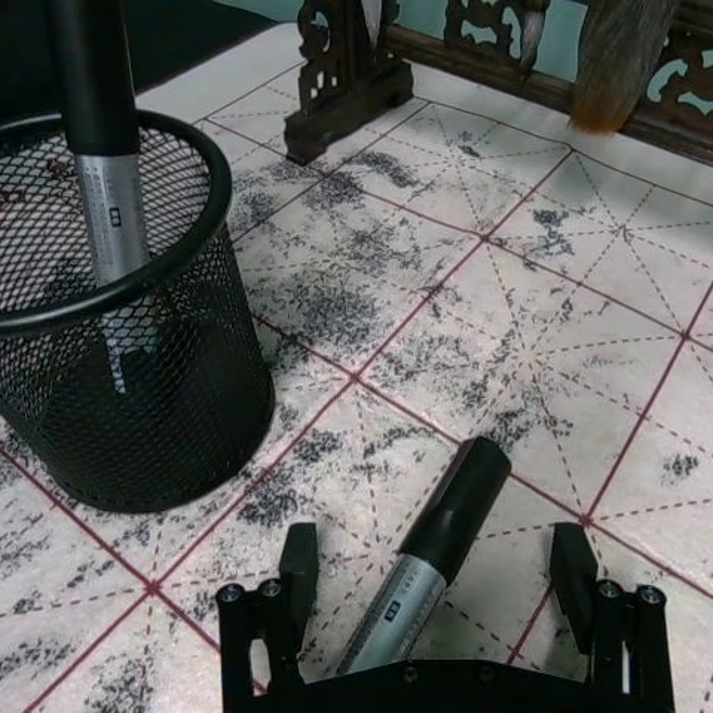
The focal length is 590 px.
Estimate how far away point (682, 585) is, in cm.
18.2
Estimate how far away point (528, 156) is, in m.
0.330
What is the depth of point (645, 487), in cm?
20.3
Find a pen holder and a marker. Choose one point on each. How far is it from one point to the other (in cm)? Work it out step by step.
Pen holder: pixel (33, 348), depth ≈ 13.1 cm
Marker: pixel (435, 545), depth ≈ 17.4 cm
Offset in the image plane ≈ 11.0 cm
Depth offset = 17.4 - 13.1 = 4.3 cm
Total distance = √(offset in the image plane² + depth offset²) = √(11.0² + 4.3²) = 11.8 cm
